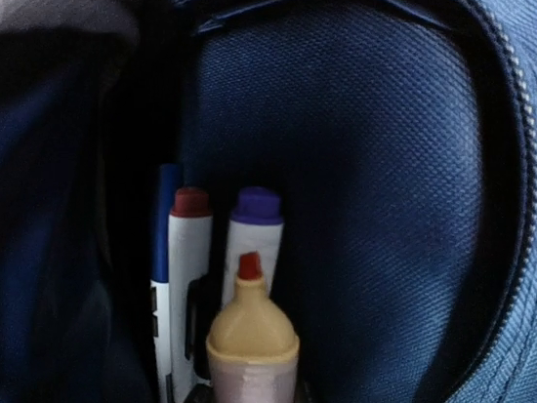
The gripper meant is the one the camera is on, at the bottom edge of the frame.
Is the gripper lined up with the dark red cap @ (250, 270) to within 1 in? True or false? False.
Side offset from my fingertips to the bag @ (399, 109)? The horizontal offset in the image from the tool tip to the bag @ (399, 109) is 0.026 m to the right.
